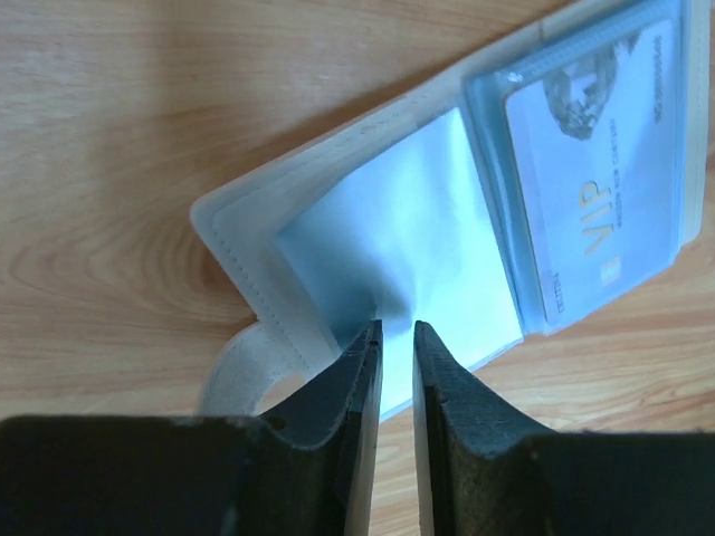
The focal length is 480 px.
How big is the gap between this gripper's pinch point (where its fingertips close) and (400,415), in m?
0.048

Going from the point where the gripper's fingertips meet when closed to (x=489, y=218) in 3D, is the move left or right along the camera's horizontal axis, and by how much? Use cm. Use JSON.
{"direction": "right", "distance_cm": 2.8}

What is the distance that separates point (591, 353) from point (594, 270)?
0.063 meters

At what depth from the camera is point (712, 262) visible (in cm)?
20.7

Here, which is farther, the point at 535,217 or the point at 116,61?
the point at 535,217

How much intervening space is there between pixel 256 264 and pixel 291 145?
32 mm

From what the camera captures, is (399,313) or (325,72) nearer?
(325,72)

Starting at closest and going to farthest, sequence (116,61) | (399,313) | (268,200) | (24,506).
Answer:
(24,506)
(116,61)
(268,200)
(399,313)

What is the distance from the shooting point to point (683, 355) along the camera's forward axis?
235 millimetres

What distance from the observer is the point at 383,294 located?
14.2 cm

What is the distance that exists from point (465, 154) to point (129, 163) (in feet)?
0.270

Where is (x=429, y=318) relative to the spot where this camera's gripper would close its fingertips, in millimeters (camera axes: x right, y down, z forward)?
(11, -3, 3)

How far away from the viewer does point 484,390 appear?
90 millimetres

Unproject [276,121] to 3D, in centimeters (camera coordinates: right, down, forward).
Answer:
(-1.9, -3.5, 11.6)

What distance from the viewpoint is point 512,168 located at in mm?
131

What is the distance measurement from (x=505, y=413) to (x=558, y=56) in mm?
93

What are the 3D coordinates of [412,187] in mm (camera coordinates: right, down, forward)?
(15, -22, 130)

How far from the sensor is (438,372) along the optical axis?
0.324ft

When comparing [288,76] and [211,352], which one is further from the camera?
[211,352]

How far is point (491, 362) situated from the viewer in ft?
0.603

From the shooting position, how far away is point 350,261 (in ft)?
0.440

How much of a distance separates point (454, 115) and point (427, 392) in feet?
0.241

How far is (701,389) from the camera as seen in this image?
0.259m

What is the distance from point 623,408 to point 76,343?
24.2 cm

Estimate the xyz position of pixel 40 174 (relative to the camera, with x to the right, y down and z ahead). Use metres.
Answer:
(-0.066, -0.019, 0.106)

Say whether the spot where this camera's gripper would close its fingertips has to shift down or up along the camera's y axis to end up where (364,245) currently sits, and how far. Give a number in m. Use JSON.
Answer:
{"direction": "up", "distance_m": 0.025}

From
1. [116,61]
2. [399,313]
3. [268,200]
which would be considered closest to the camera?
[116,61]
